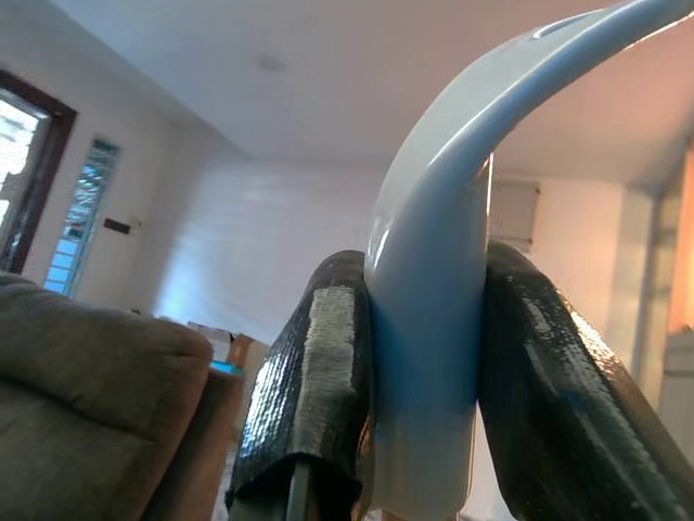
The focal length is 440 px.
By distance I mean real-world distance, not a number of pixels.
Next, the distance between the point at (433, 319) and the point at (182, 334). 977 mm.
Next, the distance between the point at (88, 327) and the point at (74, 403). 158 mm.
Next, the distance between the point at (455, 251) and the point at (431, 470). 46 mm.
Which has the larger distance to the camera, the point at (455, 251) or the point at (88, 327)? The point at (88, 327).
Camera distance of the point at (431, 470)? 86 mm.
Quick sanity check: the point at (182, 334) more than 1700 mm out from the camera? No.
